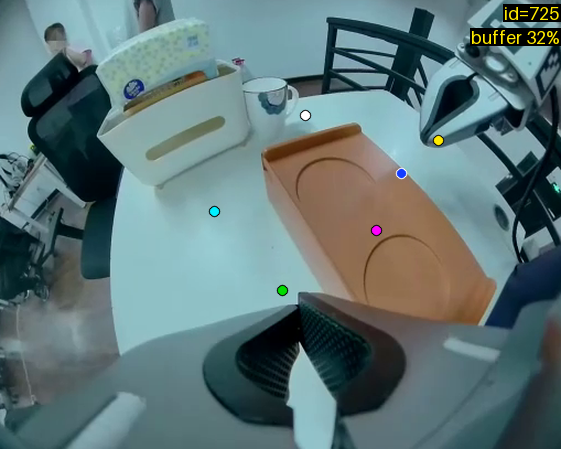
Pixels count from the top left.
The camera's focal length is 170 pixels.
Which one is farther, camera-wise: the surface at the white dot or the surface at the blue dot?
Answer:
The surface at the white dot.
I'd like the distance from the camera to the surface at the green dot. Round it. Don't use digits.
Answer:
Seven inches.
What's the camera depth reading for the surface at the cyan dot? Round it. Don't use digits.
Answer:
Eight inches.
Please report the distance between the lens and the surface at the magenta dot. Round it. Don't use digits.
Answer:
Five inches.
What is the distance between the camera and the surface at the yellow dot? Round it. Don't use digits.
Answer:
Five inches.
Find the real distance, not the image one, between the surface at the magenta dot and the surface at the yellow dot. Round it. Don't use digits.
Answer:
Five inches.
